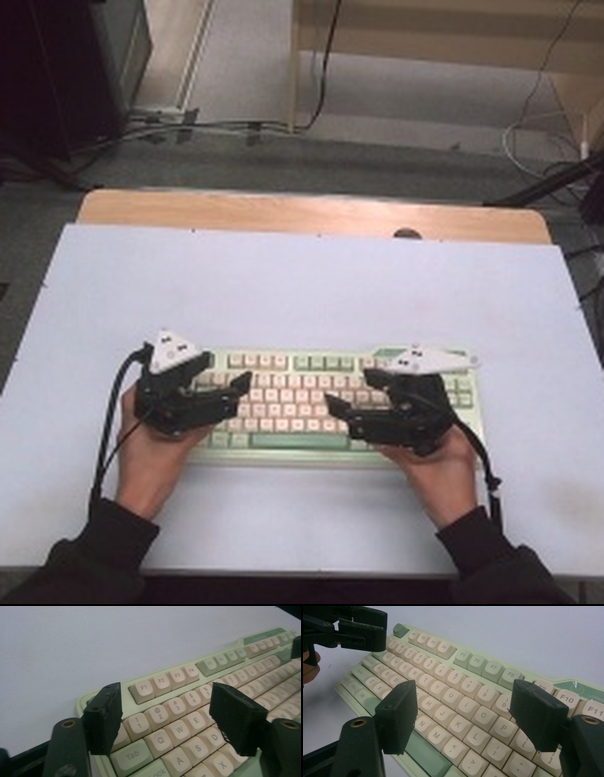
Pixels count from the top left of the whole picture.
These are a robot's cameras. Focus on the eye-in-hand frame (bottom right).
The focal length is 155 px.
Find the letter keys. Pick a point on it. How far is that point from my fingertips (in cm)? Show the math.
Where the fingertips would meet: pixel (465, 700), depth: about 11.2 cm
Letter keys: pixel (459, 724), depth: about 13.5 cm
Ahead = object depth - fingertip depth = 13.5 - 11.2 = 2.3 cm
Right of the fingertips: about -0.3 cm
Down from the fingertips: about 2.2 cm
Distance = sqrt(ahead^2 + right^2 + down^2) = sqrt(2.3^2 + (-0.3)^2 + 2.2^2) = 3.2 cm
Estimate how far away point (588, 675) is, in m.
0.168
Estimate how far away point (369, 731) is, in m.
0.063
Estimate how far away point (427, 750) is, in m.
0.131
